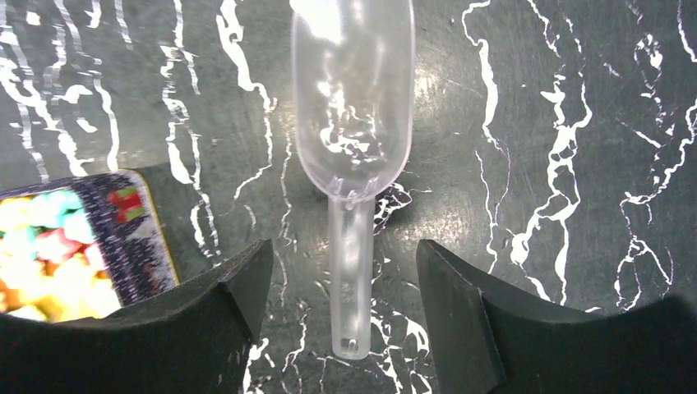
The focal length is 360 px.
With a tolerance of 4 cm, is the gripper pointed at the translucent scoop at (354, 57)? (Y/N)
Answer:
Y
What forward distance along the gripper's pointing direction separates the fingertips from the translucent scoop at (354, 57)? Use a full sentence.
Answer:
Moving straight along its axis, the tool tip reaches the level of the translucent scoop at (354, 57) after 11.6 cm.
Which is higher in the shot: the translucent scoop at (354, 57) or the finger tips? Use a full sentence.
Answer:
In the shot, the translucent scoop at (354, 57) appears higher than the finger tips.
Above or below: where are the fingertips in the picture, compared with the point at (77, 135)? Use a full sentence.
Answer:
In the picture, the fingertips are below the point at (77, 135).
